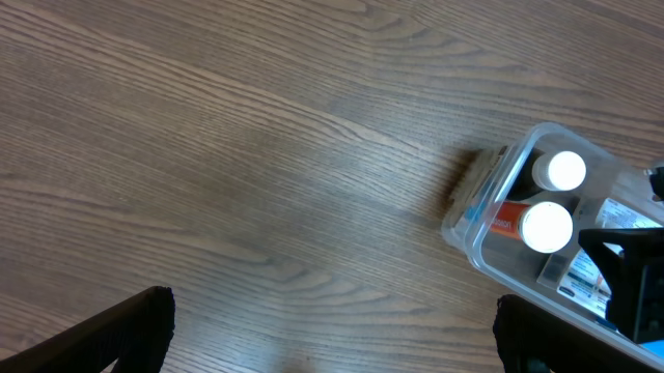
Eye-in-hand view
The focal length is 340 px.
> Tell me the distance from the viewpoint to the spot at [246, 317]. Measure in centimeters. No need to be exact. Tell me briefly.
Somewhere near 35 centimetres.
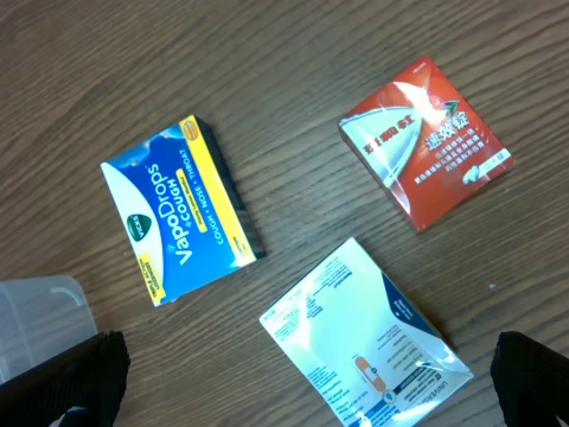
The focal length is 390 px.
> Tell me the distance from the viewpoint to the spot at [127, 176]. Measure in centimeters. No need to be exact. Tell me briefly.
Somewhere near 28 centimetres.
